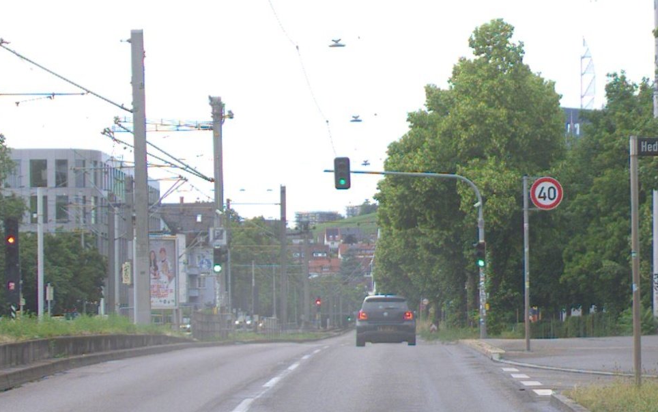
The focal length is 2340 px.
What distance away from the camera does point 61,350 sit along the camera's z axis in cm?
3494

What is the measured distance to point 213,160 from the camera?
77334 millimetres

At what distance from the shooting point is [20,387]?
29.0 m

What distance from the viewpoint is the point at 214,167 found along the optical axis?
257ft

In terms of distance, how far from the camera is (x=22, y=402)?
25.7m

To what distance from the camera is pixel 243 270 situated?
7748cm

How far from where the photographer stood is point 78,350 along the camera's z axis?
119 feet

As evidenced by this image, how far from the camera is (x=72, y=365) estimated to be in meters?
33.9
